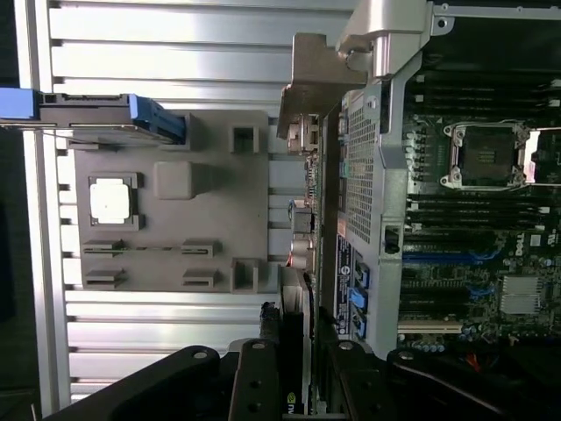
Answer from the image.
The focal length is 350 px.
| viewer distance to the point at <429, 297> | 40.3 centimeters |
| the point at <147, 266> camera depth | 40.5 centimeters |
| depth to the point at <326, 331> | 12.9 centimeters |
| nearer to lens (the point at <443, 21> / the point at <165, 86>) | the point at <443, 21> |
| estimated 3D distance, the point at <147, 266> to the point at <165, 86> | 20.8 centimeters |
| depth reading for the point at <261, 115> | 39.0 centimeters |
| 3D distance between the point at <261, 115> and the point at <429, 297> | 28.7 centimeters |
